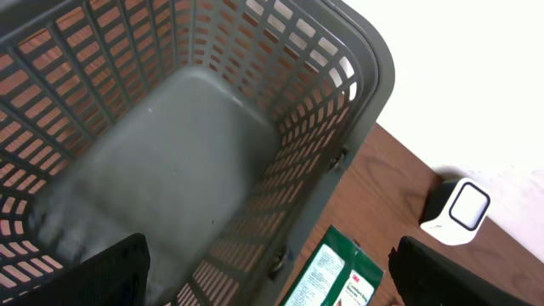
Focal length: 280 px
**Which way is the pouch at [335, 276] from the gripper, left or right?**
right

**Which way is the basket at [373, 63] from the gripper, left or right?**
right

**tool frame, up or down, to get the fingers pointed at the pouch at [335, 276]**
down

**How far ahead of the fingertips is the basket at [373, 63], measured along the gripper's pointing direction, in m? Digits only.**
0.227

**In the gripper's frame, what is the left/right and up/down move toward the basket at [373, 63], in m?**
right by 0.103, up by 0.030

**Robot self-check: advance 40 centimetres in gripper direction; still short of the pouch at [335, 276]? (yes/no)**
No

